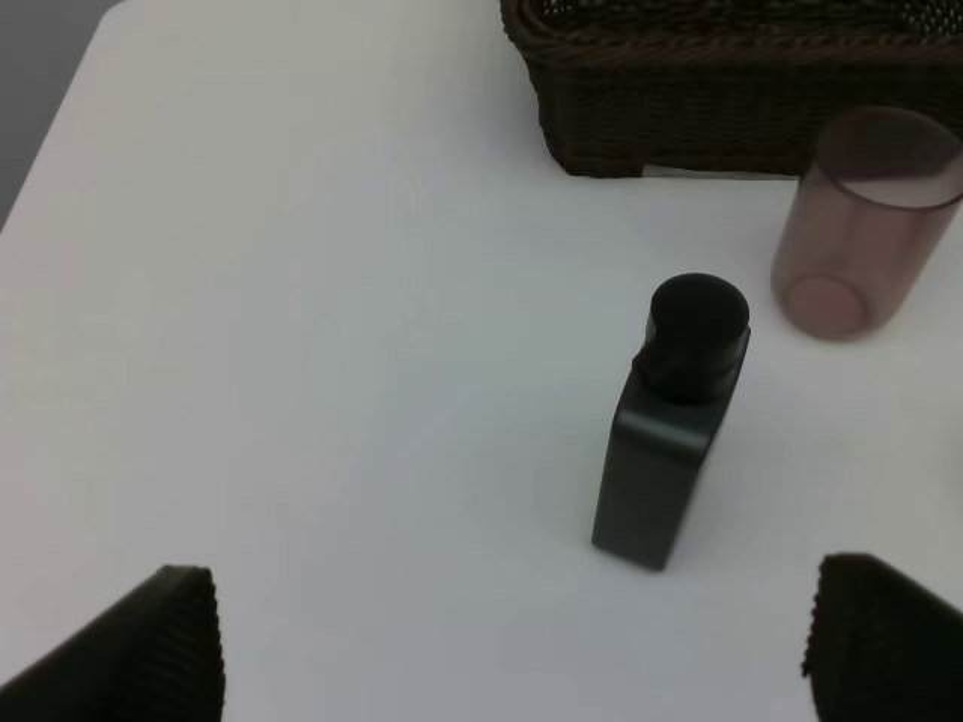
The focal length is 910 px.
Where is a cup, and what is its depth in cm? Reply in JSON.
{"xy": [865, 227], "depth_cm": 37.9}
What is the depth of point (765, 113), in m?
0.464
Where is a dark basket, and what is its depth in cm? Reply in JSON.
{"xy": [723, 91], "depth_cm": 45.1}
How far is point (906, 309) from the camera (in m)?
0.459
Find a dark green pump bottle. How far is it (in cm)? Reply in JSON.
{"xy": [670, 450], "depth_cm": 29.9}
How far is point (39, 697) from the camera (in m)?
0.088
